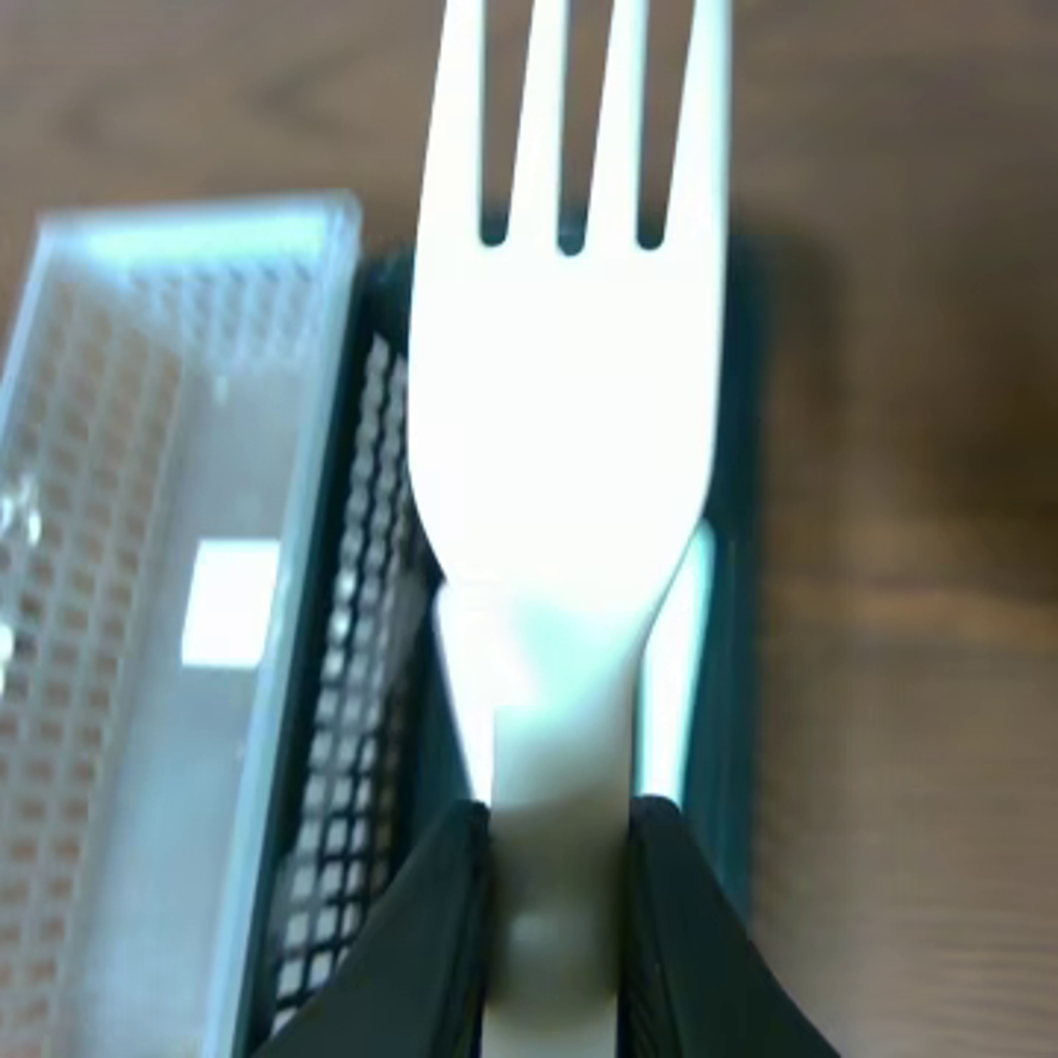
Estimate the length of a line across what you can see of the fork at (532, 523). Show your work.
True size ≈ 2.5 cm
Edges: (423, 518), (693, 531)
Size in pixels = √((693 - 423)² + (531 - 518)²) = 270 px
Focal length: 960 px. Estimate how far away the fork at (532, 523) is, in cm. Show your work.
Depth = focal length × true size / size in pixels = 960 × 2.5 / 270 = 8.9 cm
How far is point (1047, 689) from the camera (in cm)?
29.5
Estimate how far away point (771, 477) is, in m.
0.334
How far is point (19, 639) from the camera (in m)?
0.312
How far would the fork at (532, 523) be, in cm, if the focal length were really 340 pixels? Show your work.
Depth = focal length × true size / size in pixels = 340 × 2.5 / 270 = 3.1 cm
